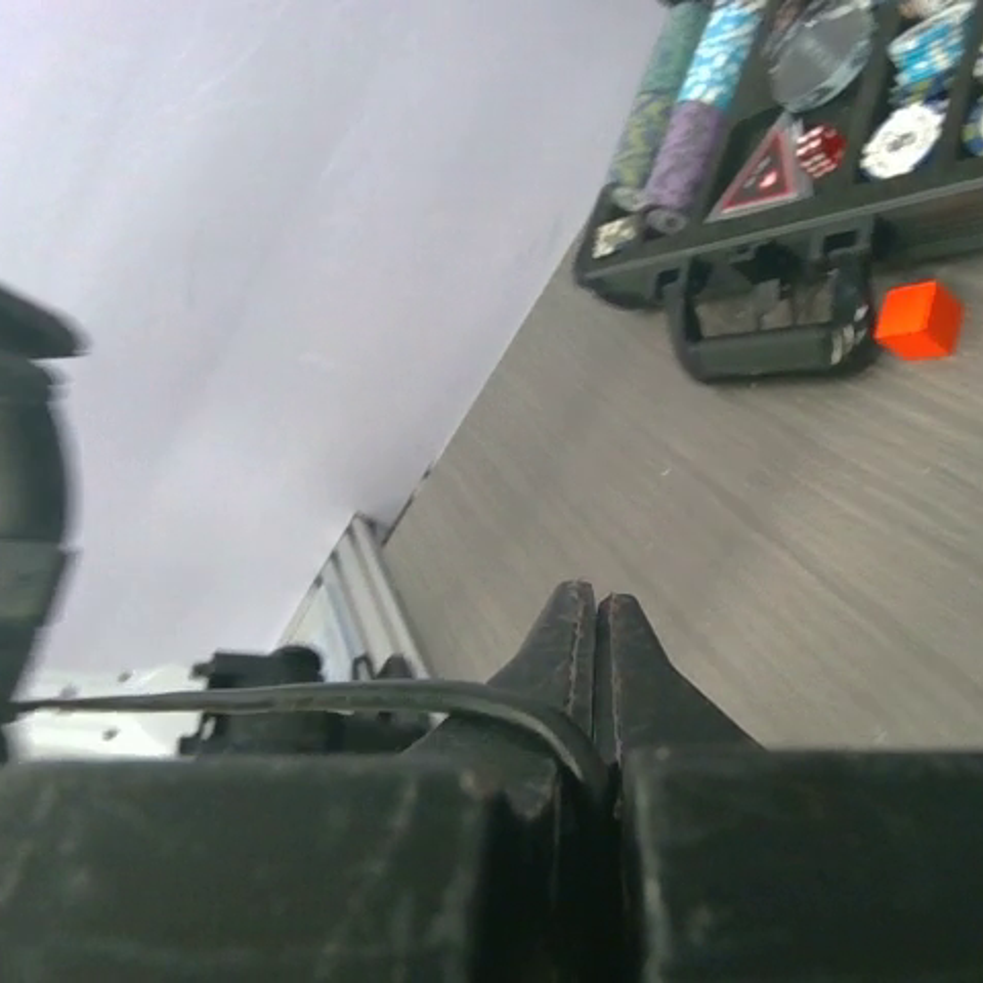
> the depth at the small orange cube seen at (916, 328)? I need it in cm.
38.6 cm, roughly.
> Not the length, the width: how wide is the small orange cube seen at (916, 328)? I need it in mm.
I'd say 36 mm.
